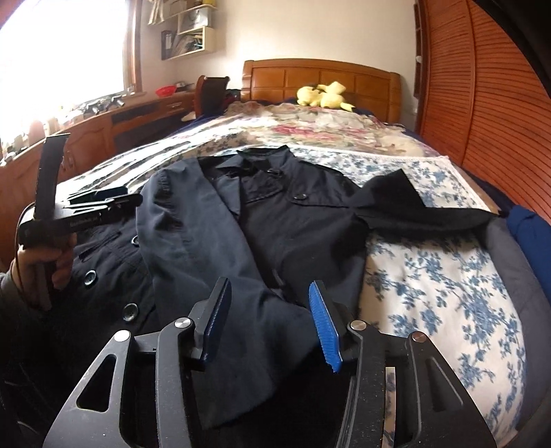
Operator: Does the photo show a blue floral sheet?
Robot: yep
